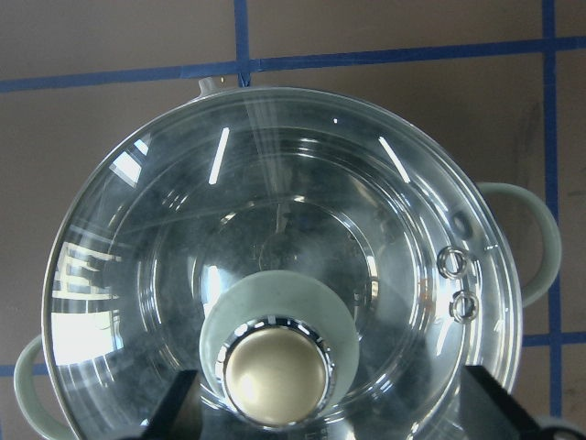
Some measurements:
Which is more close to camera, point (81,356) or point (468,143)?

Point (81,356).

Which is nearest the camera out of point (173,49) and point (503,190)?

Point (503,190).

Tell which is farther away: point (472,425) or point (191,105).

Point (191,105).

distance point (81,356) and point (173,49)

23.7 centimeters.

